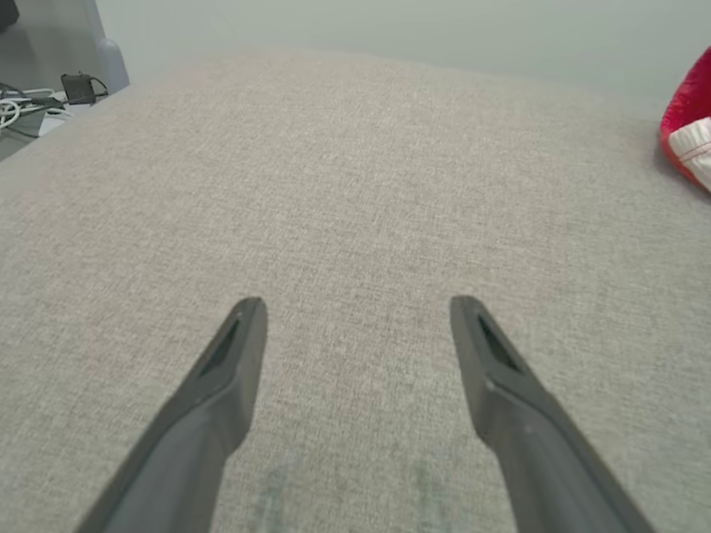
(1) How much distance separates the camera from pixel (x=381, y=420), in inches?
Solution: 6.2
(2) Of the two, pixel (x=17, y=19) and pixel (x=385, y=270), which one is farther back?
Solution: pixel (x=17, y=19)
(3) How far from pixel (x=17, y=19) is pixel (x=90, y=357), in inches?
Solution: 72.9
